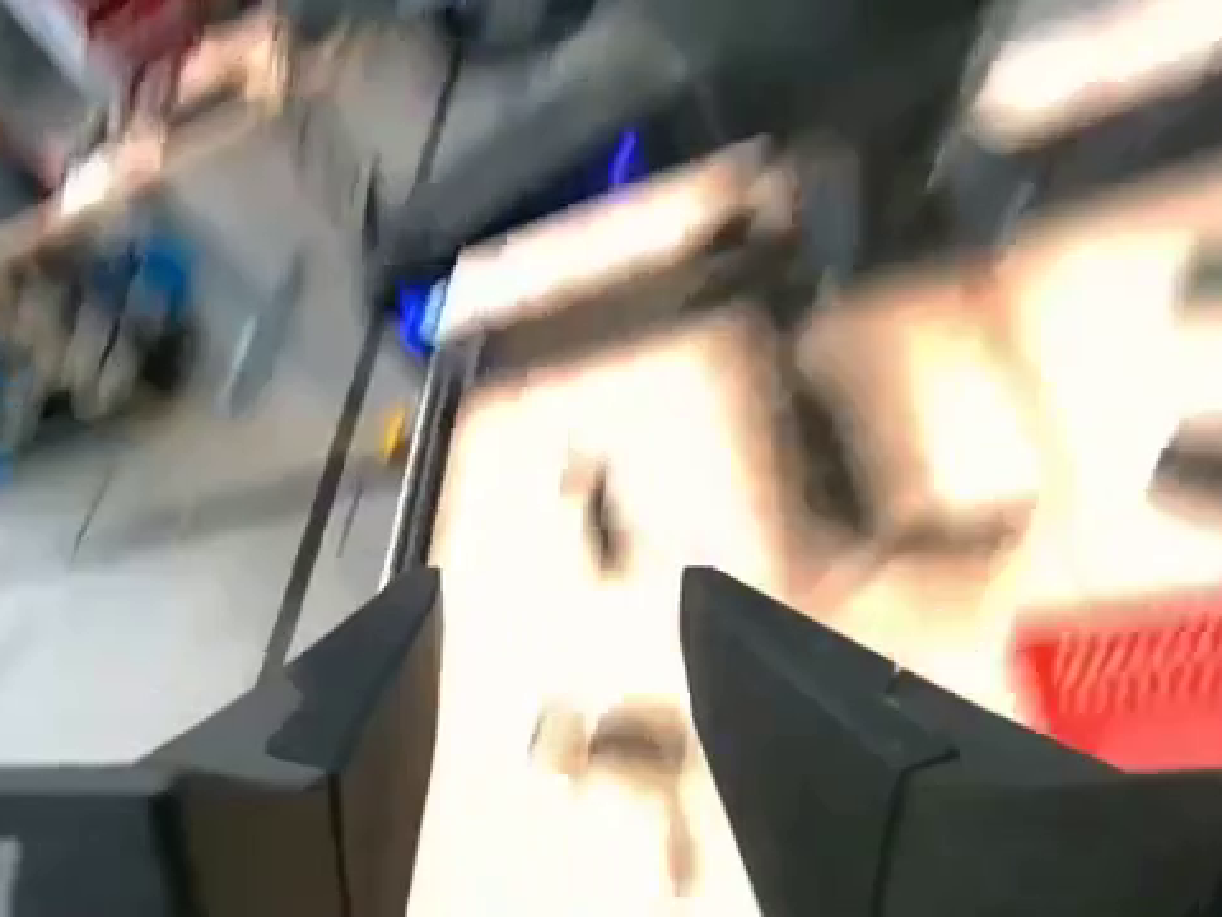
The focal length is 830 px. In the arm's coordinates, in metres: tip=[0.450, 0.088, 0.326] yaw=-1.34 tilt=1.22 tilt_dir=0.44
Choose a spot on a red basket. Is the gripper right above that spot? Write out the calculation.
Red basket: at (1162, 691)
Going straight down, the gripper lands: below the picture
Gap right in the picture ≈ 0.123 m
Gap up in the picture ≈ 0.110 m
Picture right, in the arm's axes = (cos(yaw), sin(yaw)) = (cos(-1.34), sin(-1.34)) = (0.229, -0.973)
Picture up, in the arm's axes = (-sin(yaw), cos(yaw)) = (0.973, 0.229)
Move = gap right · picture right + gap up · picture up = 0.123 · (0.229, -0.973) + 0.110 · (0.973, 0.229) = (0.135, -0.094) m
Target = tip + move = (0.450, 0.088) + (0.135, -0.094) = (0.585, -0.006) m
Length of the move = √(0.135² + (-0.094)²) = 0.165 m
Lined up (within 0.02 m)? 0.165 ≥ 0.02, so no
